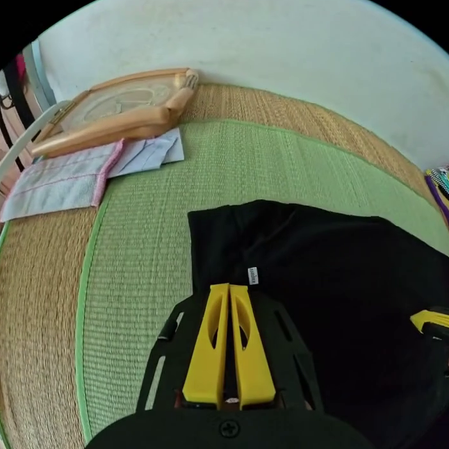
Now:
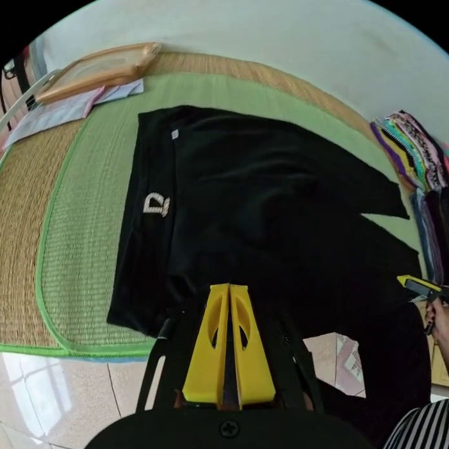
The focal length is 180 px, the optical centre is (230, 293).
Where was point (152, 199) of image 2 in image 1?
hidden
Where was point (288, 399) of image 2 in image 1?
on the gripper
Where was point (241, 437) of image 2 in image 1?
on the gripper
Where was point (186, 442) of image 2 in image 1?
on the gripper
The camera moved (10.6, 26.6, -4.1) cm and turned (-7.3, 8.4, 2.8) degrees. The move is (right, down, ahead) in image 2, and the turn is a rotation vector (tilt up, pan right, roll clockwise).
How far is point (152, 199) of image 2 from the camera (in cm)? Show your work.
In image 1: hidden, so can't triangulate
Estimated depth ≈ 23.7 cm
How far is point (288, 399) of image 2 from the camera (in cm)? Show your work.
In image 1: it moves with the camera, so can't triangulate
Estimated depth ≈ 6.0 cm
